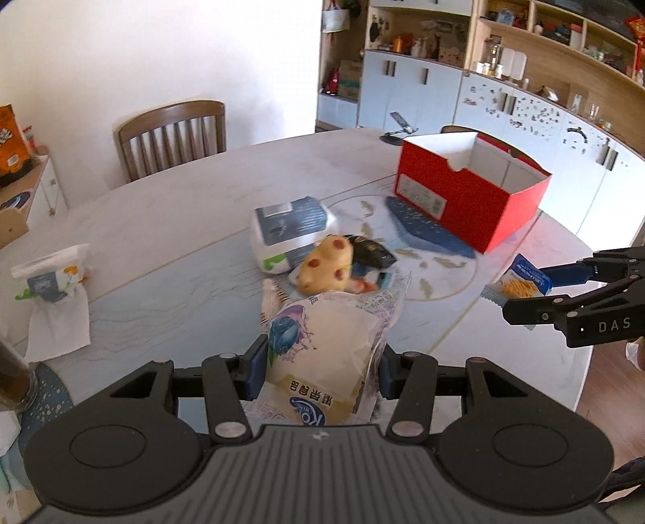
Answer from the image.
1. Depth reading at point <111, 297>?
about 310 mm
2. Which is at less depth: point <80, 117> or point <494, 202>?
point <494, 202>
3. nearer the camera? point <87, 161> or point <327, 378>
point <327, 378>
